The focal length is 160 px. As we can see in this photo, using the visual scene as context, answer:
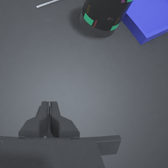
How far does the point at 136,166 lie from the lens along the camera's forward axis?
0.515ft

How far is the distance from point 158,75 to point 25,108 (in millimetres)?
182

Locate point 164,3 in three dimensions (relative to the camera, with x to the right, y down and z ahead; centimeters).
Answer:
(19.1, -17.3, 28.9)

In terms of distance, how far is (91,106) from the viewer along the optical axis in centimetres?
16.6

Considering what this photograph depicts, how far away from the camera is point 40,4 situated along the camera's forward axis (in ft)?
0.652

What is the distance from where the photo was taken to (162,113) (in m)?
0.189

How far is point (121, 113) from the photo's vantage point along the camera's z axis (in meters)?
0.173

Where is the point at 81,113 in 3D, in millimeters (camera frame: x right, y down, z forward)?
(-2, 31, 161)

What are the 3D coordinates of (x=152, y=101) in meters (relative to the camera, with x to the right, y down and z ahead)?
(0.091, 0.022, 0.191)

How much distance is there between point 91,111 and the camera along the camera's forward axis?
6.46 inches

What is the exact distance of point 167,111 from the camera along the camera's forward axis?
0.193 meters

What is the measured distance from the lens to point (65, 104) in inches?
6.27

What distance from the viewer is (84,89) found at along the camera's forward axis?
0.559 ft
